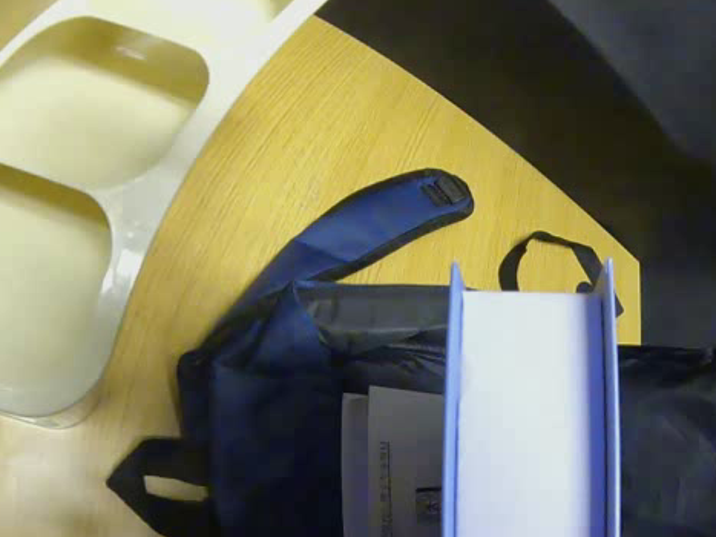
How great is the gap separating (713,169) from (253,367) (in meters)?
0.500

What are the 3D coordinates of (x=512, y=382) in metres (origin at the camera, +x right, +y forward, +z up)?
(0.036, 0.106, -0.030)

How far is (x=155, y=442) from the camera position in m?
0.252

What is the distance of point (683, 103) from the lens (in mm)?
377

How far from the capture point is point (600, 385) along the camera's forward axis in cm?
9.8

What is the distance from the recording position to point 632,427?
0.207m

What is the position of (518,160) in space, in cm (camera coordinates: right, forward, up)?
(18.0, 54.9, 15.2)

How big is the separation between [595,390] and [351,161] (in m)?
0.351

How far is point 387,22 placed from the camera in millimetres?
423

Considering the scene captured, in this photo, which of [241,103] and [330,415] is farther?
[241,103]

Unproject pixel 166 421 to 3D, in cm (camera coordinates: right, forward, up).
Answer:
(-12.3, 26.9, -9.2)

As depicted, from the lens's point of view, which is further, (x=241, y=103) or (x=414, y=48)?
(x=414, y=48)

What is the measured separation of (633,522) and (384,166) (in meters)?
0.372

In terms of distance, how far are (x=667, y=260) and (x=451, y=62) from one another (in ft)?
1.529

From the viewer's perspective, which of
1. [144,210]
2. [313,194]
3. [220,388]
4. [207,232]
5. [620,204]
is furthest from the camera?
[620,204]

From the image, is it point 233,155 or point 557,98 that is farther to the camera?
point 557,98

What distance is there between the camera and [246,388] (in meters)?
0.264

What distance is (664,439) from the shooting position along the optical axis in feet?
0.638

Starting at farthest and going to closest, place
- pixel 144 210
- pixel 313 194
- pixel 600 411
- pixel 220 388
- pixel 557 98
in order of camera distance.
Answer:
pixel 557 98 > pixel 313 194 > pixel 220 388 > pixel 144 210 > pixel 600 411

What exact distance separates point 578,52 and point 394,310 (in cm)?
31.9

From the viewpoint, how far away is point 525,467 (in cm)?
9.5

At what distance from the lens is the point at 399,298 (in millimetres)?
310

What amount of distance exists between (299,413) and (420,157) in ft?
0.986
